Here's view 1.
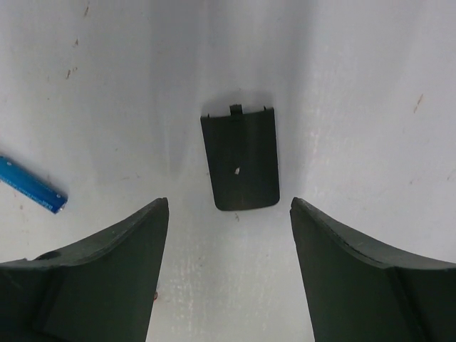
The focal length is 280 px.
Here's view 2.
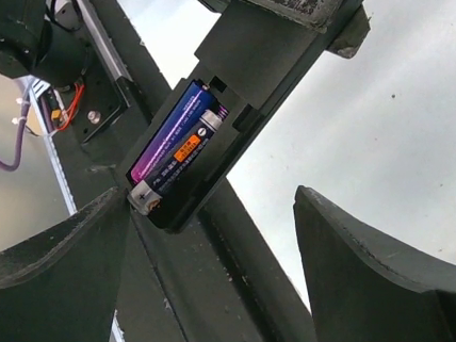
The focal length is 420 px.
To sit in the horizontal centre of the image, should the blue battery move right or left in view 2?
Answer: right
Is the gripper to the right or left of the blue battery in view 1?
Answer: right
